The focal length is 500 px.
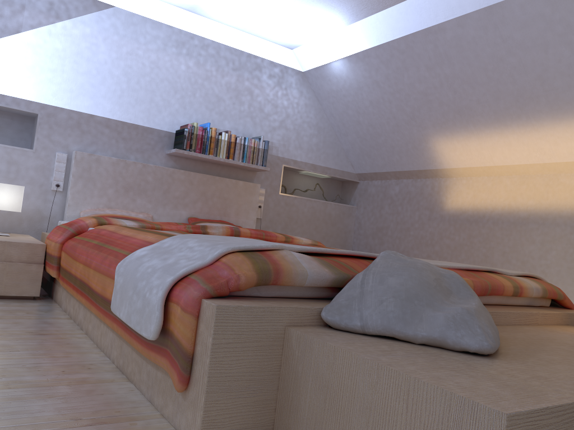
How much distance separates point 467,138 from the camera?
407cm

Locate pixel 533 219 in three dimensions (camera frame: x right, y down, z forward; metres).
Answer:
(1.88, 0.03, 3.80)

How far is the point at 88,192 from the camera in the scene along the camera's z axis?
3816 millimetres

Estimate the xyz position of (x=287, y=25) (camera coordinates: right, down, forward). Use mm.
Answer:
(2, -1670, 4376)

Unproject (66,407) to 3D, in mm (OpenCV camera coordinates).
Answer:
(-610, 535, 1378)

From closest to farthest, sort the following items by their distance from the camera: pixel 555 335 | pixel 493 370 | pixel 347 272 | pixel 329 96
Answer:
pixel 493 370, pixel 347 272, pixel 555 335, pixel 329 96

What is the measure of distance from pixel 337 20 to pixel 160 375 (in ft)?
11.6

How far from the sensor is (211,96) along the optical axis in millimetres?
4471

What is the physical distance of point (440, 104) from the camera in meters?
4.06

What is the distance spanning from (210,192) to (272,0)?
5.46 feet

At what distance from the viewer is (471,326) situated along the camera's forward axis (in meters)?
1.27

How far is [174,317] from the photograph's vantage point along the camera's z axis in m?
1.32

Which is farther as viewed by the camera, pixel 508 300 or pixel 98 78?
pixel 98 78

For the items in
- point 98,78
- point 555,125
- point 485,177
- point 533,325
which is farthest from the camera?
point 485,177

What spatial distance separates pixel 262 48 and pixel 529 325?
3639 millimetres

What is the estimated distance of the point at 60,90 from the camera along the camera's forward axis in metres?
3.78

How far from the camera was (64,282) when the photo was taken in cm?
260

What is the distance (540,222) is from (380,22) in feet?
6.52

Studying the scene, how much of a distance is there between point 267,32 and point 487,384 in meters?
4.17

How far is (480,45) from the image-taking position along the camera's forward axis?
3.49m

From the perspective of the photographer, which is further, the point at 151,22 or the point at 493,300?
the point at 151,22

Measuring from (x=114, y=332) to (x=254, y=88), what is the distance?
3.30 meters

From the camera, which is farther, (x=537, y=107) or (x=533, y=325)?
(x=537, y=107)
